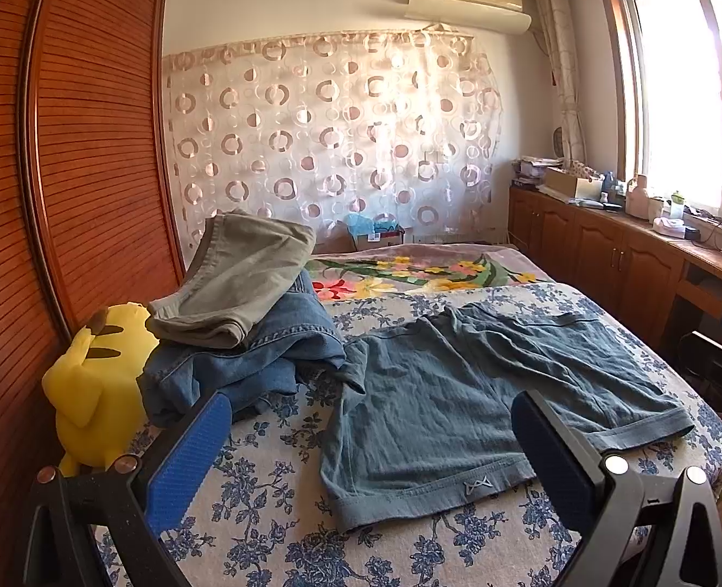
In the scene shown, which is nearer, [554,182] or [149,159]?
[149,159]

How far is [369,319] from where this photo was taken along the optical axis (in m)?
0.485

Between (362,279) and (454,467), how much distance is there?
40.39 inches

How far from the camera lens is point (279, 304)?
1.144 feet

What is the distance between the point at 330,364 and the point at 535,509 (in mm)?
231

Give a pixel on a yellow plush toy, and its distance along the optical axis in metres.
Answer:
[96, 392], 0.449 metres

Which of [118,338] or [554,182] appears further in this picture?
[554,182]

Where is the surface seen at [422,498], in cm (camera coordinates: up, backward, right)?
(-15.4, -21.7, 4.6)

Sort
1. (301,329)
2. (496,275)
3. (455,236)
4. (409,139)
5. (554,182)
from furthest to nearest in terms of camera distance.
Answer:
(455,236) → (409,139) → (554,182) → (496,275) → (301,329)

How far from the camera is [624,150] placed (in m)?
1.391

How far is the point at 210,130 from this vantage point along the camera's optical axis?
181.3 centimetres

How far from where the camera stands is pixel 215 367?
10.68 inches

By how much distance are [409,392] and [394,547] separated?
16.5 cm

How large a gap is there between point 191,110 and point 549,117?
248.6 cm

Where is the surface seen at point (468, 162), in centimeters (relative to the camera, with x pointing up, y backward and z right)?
(87.6, -203.9, 70.9)

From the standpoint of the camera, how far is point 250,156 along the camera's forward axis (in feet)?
6.306

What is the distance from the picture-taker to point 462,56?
1746mm

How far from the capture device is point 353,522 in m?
0.192
